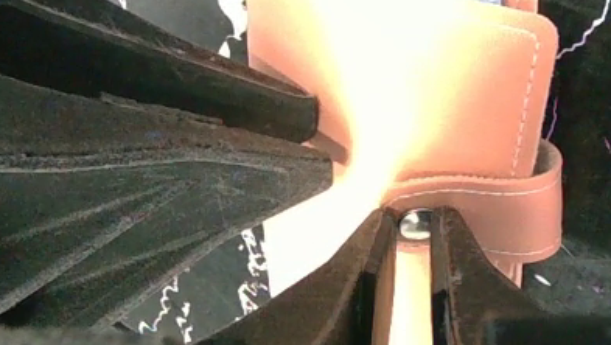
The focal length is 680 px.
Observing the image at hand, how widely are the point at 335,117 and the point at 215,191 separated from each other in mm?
34

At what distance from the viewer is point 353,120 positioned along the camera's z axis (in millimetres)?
154

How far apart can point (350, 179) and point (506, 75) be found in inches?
2.04

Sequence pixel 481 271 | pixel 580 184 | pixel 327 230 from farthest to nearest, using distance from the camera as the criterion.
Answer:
pixel 327 230 → pixel 580 184 → pixel 481 271

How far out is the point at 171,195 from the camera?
135mm

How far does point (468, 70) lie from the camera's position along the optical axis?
0.13 meters

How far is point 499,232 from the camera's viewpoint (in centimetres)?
14.1

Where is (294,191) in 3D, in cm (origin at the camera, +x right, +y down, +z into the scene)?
(-0.2, 0.4, 15.4)

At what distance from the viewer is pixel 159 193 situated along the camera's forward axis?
133 millimetres

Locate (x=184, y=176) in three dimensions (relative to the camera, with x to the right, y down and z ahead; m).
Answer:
(-0.022, 0.001, 0.133)

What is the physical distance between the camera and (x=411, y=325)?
17.2cm

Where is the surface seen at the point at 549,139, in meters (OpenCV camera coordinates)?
(0.054, -0.007, 0.144)

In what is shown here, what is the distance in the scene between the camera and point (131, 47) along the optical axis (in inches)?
5.19

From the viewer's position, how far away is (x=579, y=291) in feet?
0.52

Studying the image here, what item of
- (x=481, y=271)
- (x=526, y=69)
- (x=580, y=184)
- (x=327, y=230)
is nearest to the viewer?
(x=481, y=271)

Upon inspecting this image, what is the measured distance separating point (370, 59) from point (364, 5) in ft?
0.04

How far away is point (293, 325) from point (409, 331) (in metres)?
0.10

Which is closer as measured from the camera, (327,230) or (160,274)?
(160,274)

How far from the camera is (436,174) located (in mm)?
145

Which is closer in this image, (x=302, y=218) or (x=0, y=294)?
(x=0, y=294)

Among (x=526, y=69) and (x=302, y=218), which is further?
(x=302, y=218)

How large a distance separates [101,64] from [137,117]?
18 mm

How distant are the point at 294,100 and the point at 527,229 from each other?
0.06 m
